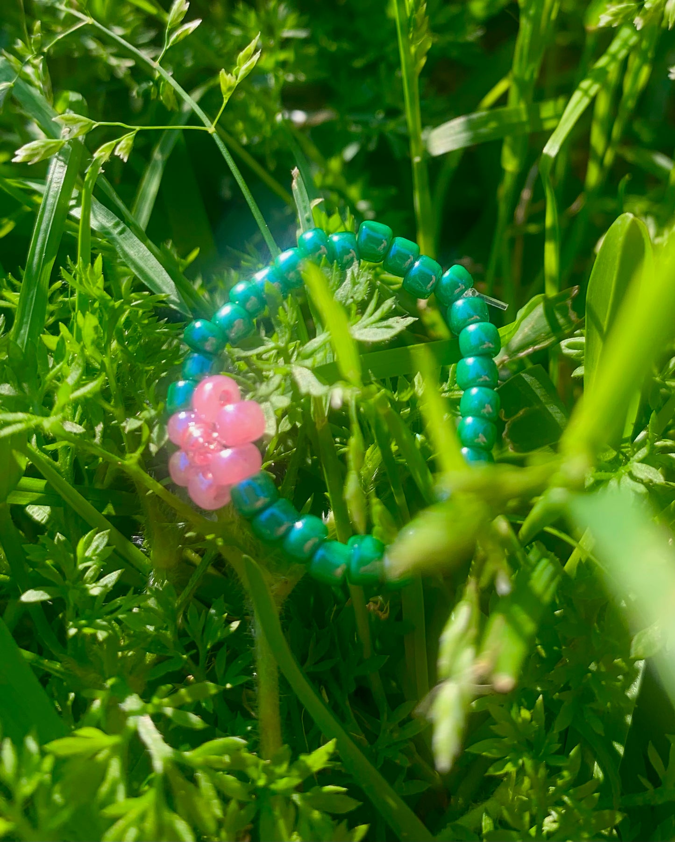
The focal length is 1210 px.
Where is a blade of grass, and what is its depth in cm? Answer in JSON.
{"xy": [46, 245], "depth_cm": 9.0}
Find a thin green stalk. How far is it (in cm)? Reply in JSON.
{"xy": [199, 114], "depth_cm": 9.1}
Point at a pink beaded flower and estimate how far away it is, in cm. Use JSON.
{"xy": [215, 441], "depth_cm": 8.2}
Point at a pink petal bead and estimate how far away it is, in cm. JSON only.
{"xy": [236, 464], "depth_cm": 8.1}
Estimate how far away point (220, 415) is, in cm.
8.1
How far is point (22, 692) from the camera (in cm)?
7.7
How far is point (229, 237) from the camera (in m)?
0.117
